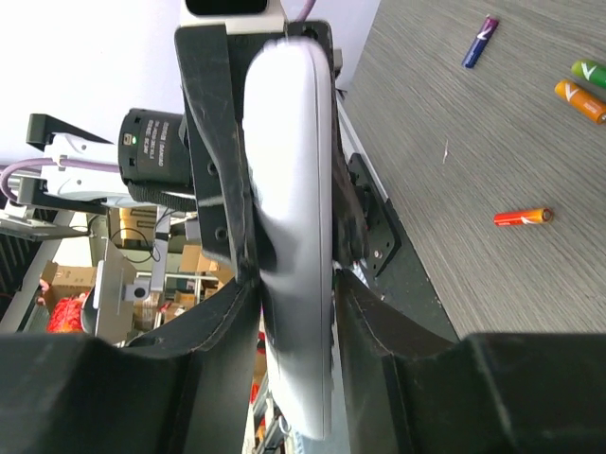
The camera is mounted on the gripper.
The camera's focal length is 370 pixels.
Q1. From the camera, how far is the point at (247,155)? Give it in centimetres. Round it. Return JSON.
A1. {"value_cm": 11}

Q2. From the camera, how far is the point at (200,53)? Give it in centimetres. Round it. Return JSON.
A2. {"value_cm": 15}

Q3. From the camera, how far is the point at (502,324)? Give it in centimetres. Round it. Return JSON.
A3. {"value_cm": 28}

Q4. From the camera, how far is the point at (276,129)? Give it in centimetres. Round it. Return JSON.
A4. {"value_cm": 9}

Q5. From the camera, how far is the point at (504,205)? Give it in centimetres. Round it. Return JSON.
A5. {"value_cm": 29}

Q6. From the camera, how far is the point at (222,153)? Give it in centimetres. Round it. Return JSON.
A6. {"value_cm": 12}

